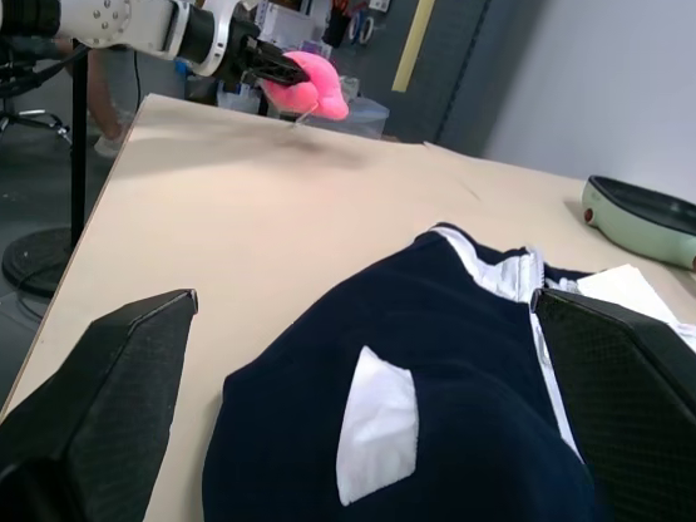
Q: What distance is point (337, 108) from the camera at? Tell me briefly.
A: Seen from the camera, point (337, 108) lies at a depth of 53.8 centimetres.
Q: Please report the distance between the lens and point (161, 108). Tell me briefly.
A: Point (161, 108) has a depth from the camera of 56.7 centimetres.
Q: Compare the depth of point (478, 262) and point (434, 318). Which is farther? Tell me briefly.
A: Given point (478, 262) and point (434, 318), the farther one from the lens is point (478, 262).
